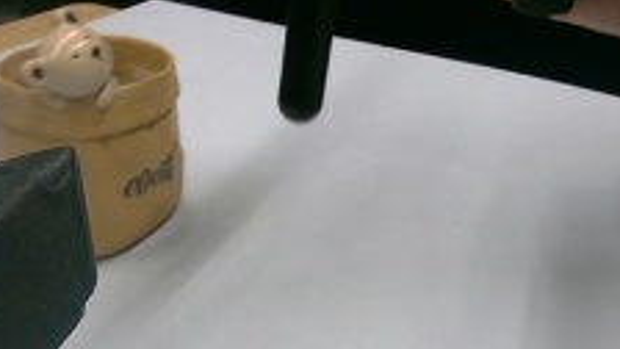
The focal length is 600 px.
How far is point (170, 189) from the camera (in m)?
0.29
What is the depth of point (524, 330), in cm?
26.0
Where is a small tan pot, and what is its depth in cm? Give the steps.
Position in the image: (112, 139)
Endpoints: (23, 47), (178, 197)
Size in pixels = sqrt((178 - 23)^2 + (197 - 47)^2) = 216 px
Physical size: about 9.6 cm
Distance from the camera = focal length * physical size / size in pixels = 600 * 9.6 / 216 = 26.7 cm
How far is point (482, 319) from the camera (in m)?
0.26
